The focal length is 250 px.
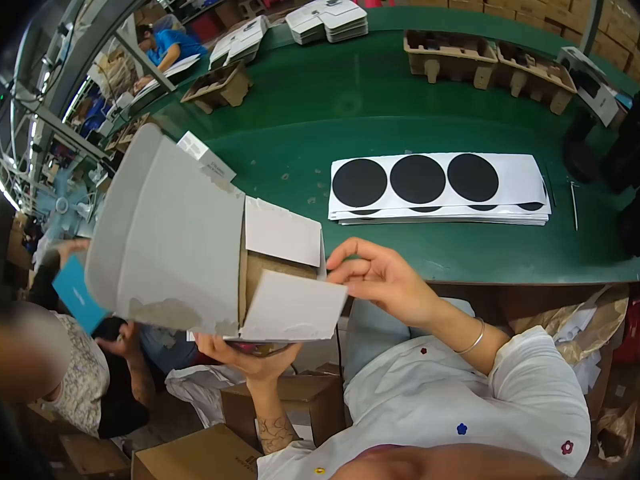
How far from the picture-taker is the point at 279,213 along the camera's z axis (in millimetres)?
269

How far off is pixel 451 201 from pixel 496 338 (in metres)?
0.224

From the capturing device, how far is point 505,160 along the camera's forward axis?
0.332 m

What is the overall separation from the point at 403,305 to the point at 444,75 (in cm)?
59.1

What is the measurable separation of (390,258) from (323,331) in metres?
0.103

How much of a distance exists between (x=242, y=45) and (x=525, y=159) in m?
1.036

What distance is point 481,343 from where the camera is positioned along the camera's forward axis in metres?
0.253

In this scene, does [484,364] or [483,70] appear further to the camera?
[483,70]

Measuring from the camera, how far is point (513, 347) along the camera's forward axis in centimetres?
22.3

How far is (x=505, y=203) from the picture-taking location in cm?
31.6

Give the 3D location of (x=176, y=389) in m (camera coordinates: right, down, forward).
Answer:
(-0.504, 0.507, 0.617)

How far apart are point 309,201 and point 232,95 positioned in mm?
466

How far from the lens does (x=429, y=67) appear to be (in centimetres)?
43.3

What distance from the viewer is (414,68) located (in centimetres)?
45.9

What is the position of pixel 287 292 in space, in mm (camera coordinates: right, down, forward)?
(-27, 43, 200)

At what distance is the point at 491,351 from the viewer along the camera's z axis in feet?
0.824

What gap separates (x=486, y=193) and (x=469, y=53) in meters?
0.352

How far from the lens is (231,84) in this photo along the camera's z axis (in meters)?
0.594

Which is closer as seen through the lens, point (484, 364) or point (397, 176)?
point (484, 364)

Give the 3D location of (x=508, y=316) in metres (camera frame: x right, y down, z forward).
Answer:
(0.714, 0.296, 0.698)
